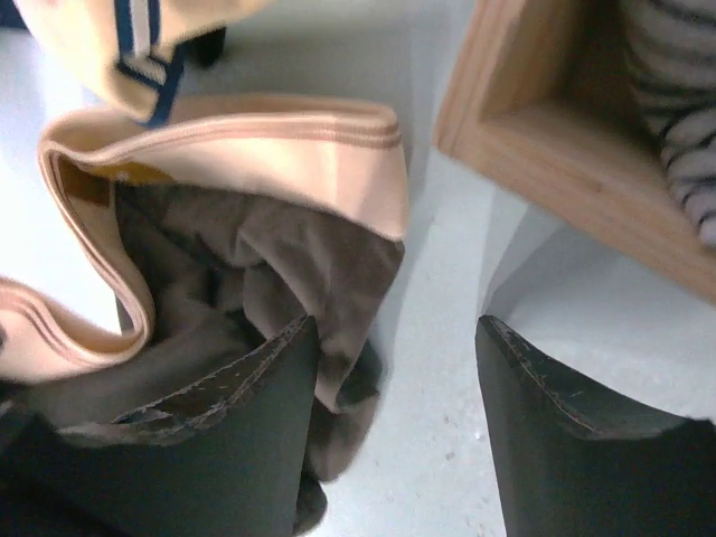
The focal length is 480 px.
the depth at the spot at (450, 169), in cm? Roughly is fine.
14 cm.
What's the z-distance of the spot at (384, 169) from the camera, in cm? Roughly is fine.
13 cm.
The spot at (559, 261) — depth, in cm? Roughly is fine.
13 cm.
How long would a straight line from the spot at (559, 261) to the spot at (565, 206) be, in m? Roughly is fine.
0.07 m.
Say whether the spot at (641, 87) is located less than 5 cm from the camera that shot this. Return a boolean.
False
